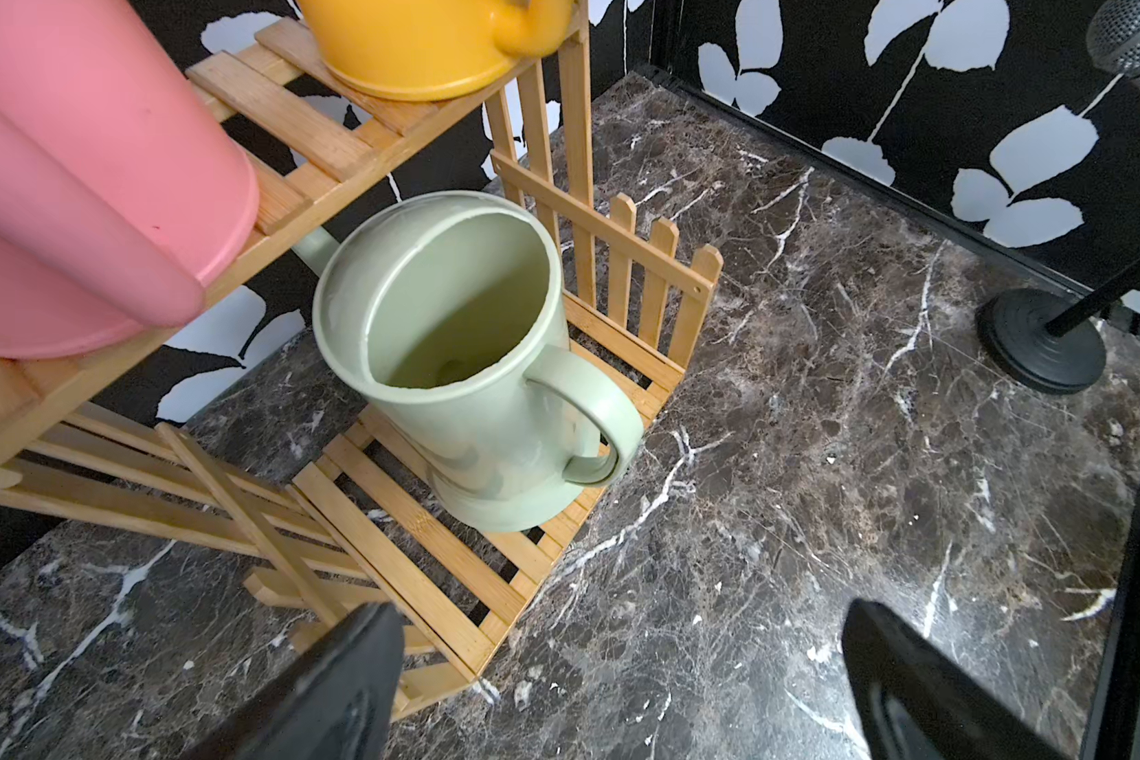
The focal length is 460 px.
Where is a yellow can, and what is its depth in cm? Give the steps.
Position in the image: (422, 30)
Edges: (312, 30), (565, 30)
Span in pixels = 565 - 312 = 253 px
Real span ~ 9.7 cm
Distance from the camera = focal length * real span / span in pixels = 460 * 9.7 / 253 = 17.6 cm
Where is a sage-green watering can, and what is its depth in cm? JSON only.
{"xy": [418, 262], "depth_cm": 21.2}
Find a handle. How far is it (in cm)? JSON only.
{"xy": [564, 374], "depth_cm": 20.3}
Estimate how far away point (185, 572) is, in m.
0.36
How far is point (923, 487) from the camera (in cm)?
40.9
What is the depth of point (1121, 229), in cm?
51.1
